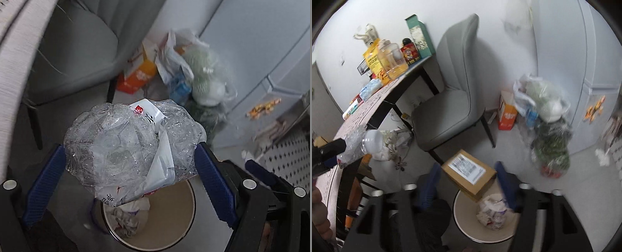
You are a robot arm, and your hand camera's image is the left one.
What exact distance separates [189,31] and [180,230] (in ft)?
2.714

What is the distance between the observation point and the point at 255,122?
0.961m

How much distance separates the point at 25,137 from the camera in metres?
0.739

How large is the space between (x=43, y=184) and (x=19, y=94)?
0.274 feet

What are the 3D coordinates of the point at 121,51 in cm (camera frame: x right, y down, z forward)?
(-9.9, -22.6, 55.7)

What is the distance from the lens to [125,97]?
1084mm

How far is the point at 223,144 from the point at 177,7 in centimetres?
82.5

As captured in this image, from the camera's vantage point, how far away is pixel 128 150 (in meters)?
0.119

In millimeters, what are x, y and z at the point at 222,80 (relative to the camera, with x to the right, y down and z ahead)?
(300, -185, 800)

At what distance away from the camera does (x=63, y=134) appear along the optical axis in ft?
2.719

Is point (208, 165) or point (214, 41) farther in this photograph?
point (214, 41)

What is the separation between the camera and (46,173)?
0.254 ft

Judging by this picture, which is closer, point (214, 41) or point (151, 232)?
point (151, 232)

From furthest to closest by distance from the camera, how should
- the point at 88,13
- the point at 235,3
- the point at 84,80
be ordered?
the point at 235,3 → the point at 88,13 → the point at 84,80

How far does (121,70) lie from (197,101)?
1.228 feet

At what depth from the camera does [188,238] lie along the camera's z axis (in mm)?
865

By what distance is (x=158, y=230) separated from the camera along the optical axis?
0.533m

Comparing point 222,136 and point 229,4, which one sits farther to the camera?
point 222,136

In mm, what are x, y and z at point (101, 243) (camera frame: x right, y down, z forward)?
(-201, 510, 697)

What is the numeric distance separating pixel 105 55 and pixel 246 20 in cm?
64.4

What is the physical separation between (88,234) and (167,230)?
15.48 inches

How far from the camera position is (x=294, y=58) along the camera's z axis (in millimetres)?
552

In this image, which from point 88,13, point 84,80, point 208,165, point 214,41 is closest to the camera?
point 208,165
